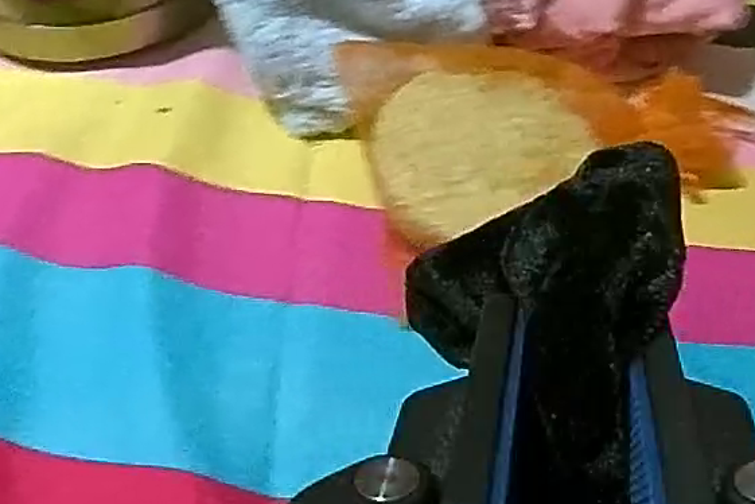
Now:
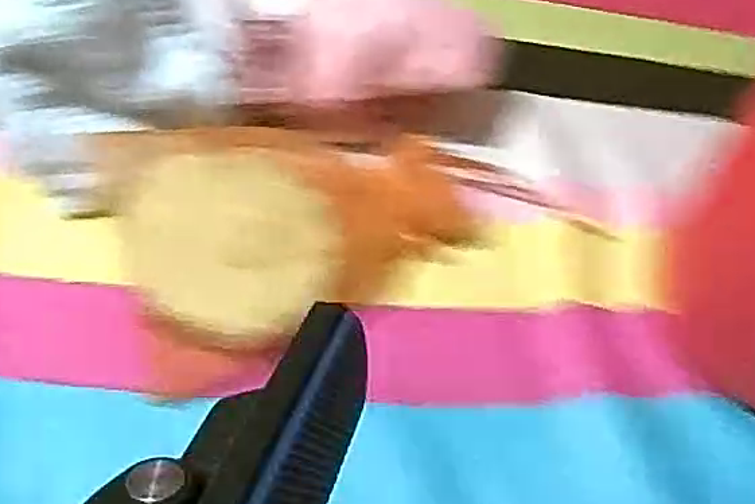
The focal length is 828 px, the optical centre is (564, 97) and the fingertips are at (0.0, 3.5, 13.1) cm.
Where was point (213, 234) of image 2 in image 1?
[471, 153]
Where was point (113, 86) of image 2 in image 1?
[364, 0]
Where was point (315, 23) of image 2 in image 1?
out of view
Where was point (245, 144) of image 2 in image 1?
[504, 68]
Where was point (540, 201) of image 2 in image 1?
out of view
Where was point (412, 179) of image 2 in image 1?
[675, 113]
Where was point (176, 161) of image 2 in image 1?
[431, 78]
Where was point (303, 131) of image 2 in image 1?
[560, 62]
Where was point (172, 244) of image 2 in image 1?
[427, 162]
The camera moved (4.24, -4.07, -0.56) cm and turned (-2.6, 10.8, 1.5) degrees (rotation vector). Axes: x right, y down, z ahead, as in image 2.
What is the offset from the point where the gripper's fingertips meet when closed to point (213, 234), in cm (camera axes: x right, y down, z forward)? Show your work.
In image 1: (471, 153)
Lens distortion: too large to triangulate
Depth ≈ 26.5 cm
Right of the camera ≈ -12.1 cm
Down from the camera ≈ 4.7 cm
Offset = (right, down, depth) − fingertips = (-12.1, 4.7, 26.5) − (0.0, 3.5, 13.1) = (-12.1, 1.2, 13.4) cm
Between the fingers? no
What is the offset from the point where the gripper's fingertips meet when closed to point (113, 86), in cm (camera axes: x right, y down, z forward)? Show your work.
In image 1: (364, 0)
Lens distortion: significant, but it mostly cancels in the depth
Without the rotation = (364, 0) rotated by (2.6, -10.8, -1.5) degrees = (184, -39)
Disparity in y = -39 − 86 = -125 px
Pixels from centre = -39 − 97 = -136 px
Depth = (focal length × move down − pixels from centre × move ahead) / disparity = (828 × (-4.07) − (-136) × (-0.56)) / (-125) = (-3369.96 − 76.16) / (-125) = -3446.12 / (-125) = 27.6 cm
Right of the camera ≈ -16.8 cm
Down from the camera ≈ -0.4 cm
Offset = (right, down, depth) − fingertips = (-16.8, -0.4, 27.6) − (0.0, 3.5, 13.1) = (-16.8, -3.9, 14.5) cm
Between the fingers? no
